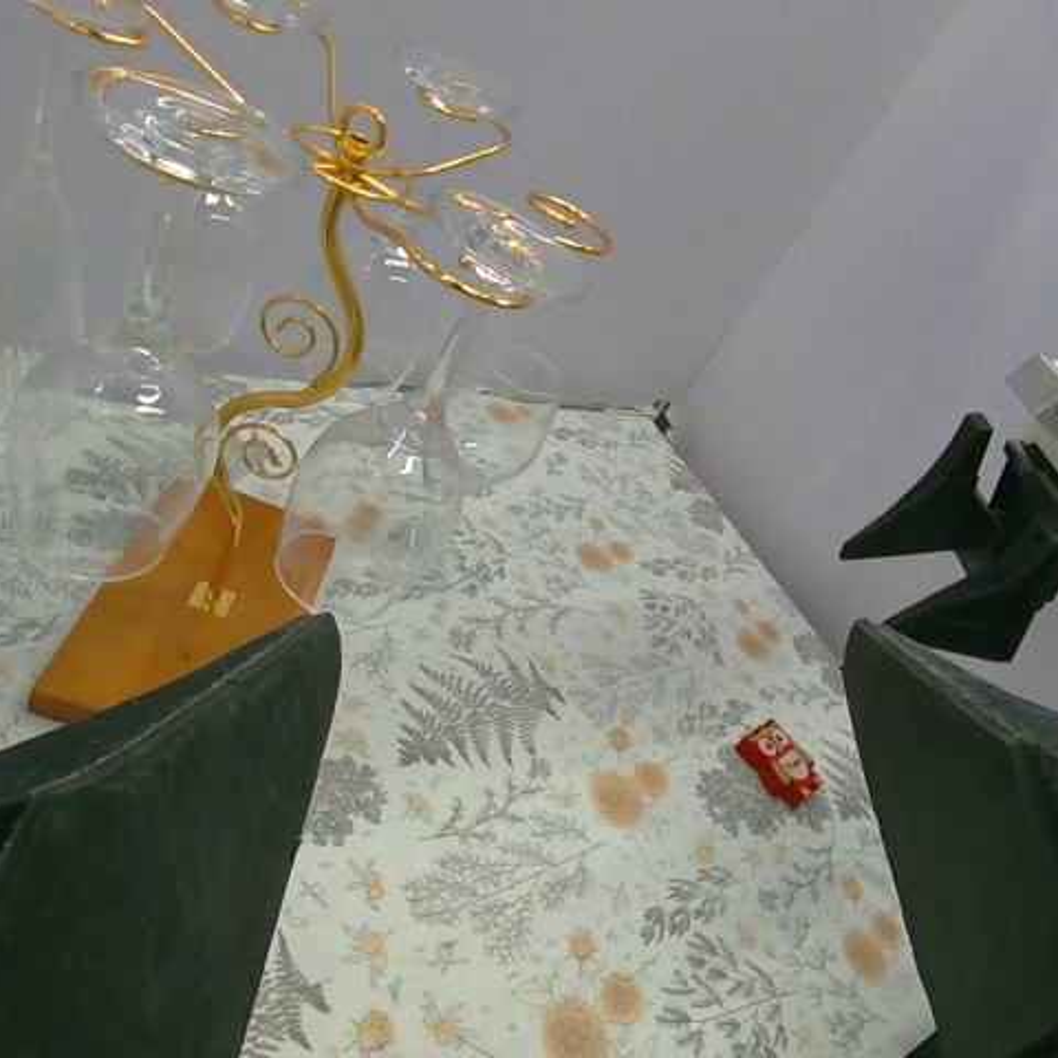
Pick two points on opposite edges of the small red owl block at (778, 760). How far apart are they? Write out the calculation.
Physical size ≈ 6.8 cm
Opposite edges: (756, 731), (808, 799)
Apparent size = √((808 − 756)² + (799 − 731)²) = 86 px
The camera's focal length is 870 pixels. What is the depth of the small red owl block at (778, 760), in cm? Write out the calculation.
Depth = focal length × physical size ÷ apparent size = 870 × 6.8 ÷ 86 = 68.8 cm
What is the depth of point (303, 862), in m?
0.481
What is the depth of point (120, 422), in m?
0.365
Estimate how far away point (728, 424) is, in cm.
110.6
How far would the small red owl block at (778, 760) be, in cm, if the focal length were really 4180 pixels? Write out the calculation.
Depth = focal length × physical size ÷ apparent size = 4180 × 6.8 ÷ 86 = 330.5 cm
